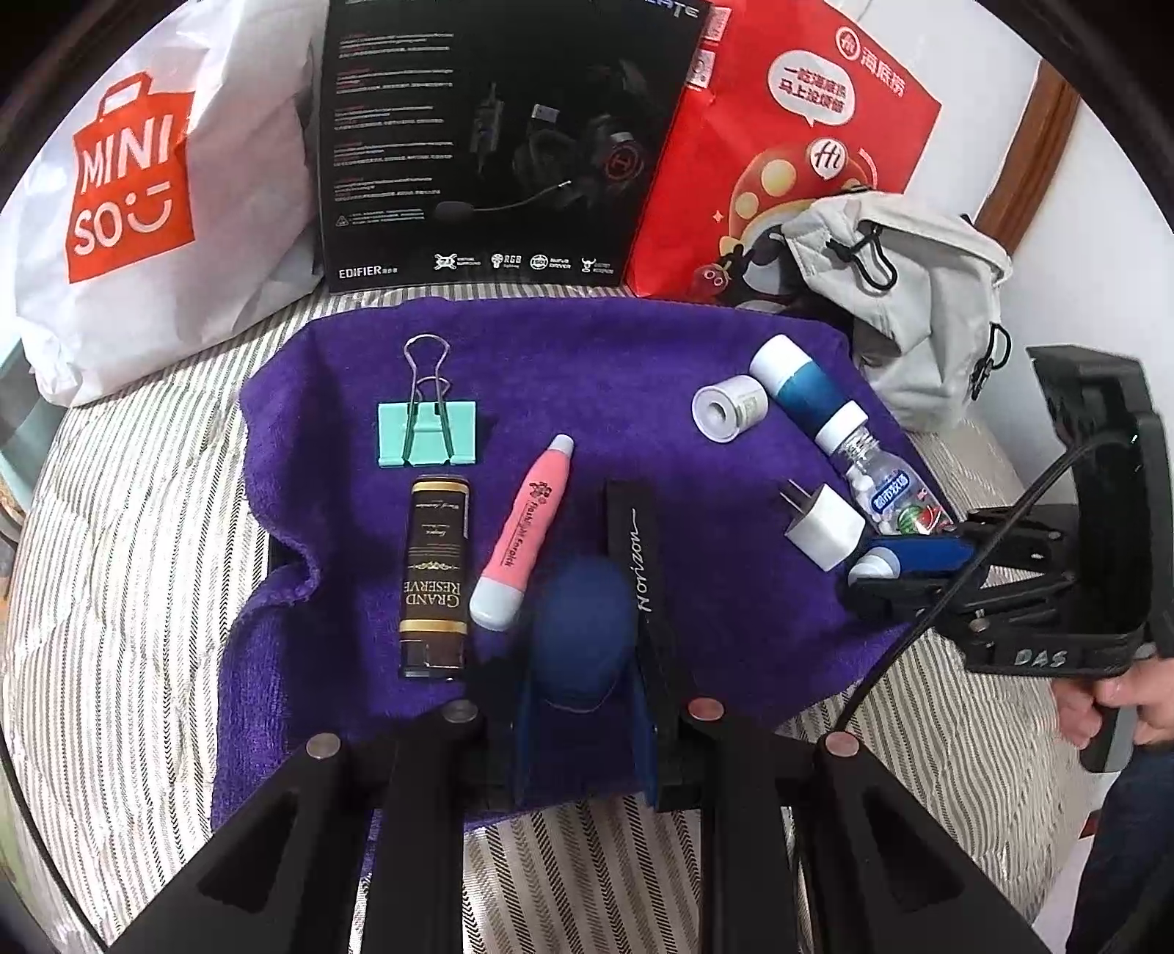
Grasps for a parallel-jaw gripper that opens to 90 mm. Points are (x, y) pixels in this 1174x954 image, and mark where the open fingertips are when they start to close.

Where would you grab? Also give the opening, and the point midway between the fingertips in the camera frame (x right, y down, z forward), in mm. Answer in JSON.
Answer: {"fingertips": [[679, 385], [771, 443]], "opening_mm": 58, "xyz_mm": [78, -50, 227]}

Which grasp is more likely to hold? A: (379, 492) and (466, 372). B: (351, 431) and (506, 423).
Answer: B

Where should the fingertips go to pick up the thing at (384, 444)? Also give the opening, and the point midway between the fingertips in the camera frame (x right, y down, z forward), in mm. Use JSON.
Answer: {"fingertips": [[371, 420], [489, 440]], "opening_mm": 53, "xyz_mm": [-64, -34, 182]}

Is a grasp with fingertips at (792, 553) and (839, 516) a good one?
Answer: Yes

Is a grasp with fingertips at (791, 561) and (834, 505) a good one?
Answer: Yes

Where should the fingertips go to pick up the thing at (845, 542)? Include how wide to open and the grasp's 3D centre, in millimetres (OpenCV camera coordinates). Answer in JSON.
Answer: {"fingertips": [[776, 553], [814, 482]], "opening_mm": 57, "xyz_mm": [106, 3, 201]}

